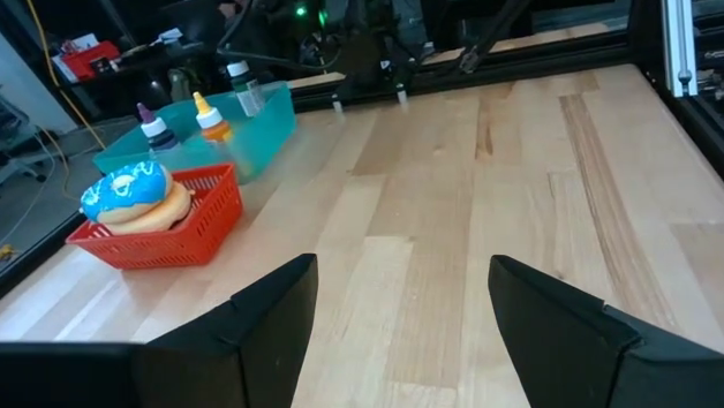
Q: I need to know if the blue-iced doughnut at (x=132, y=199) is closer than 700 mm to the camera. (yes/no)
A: Yes.
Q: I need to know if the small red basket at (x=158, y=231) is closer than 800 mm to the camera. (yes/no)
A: Yes.
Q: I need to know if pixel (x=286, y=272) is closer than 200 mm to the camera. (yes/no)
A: Yes.
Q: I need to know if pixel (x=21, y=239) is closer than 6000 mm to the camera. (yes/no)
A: Yes.
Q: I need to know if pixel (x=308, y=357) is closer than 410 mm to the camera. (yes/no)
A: Yes.
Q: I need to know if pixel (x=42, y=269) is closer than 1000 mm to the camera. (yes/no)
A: Yes.
